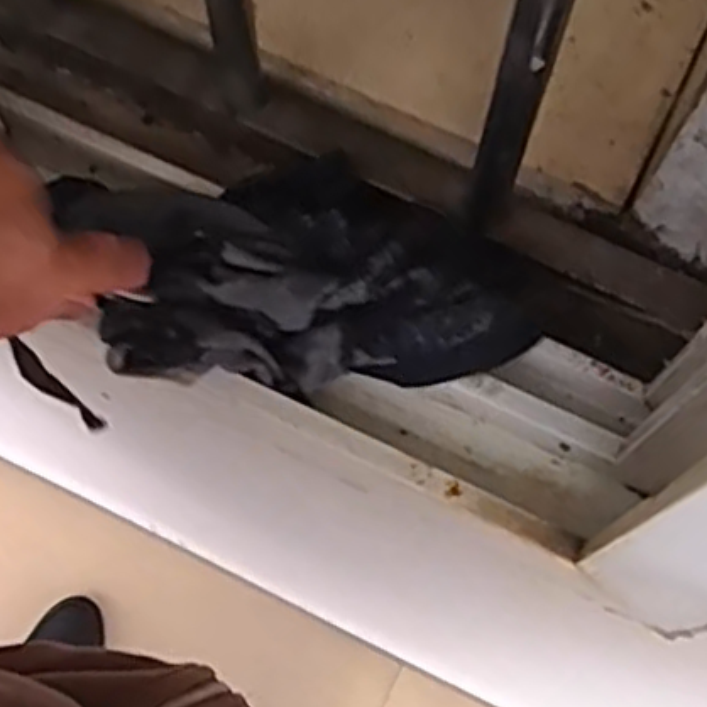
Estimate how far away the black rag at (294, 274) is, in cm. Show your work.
Edge pixels: (99, 330), (520, 296)
Actual span ≈ 16.7 cm
Span in pixels = √((520 - 99)² + (330 - 296)²) = 422 px
Focal length ≈ 1020 px
Distance from the camera = focal length · actual span / span in pixels = 1020 · 16.7 / 422 = 40.4 cm
